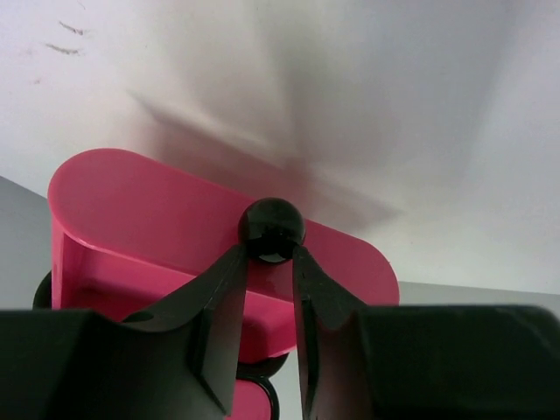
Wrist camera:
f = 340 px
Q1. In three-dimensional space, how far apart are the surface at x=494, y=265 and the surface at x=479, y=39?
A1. Approx. 0.240 metres.

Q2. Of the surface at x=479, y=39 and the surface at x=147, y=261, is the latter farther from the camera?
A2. Yep.

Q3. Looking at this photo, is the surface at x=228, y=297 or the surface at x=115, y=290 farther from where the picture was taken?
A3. The surface at x=115, y=290.

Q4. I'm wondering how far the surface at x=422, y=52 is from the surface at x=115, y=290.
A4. Approx. 0.257 metres.

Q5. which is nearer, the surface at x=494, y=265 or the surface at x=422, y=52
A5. The surface at x=422, y=52.

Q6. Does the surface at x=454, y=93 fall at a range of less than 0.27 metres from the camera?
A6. Yep.

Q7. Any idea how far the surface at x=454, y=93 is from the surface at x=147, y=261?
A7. Approx. 0.133 metres.

